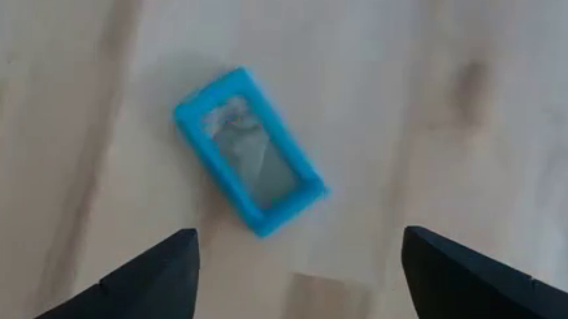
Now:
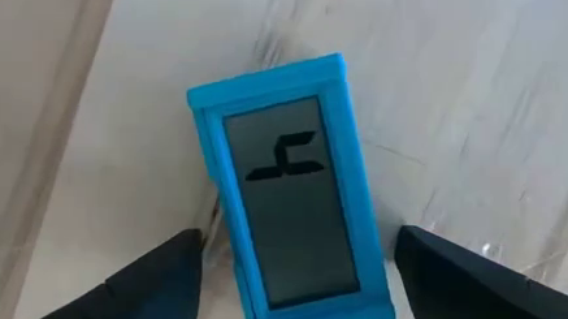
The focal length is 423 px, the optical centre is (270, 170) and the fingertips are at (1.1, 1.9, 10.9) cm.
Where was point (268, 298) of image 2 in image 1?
[257, 206]
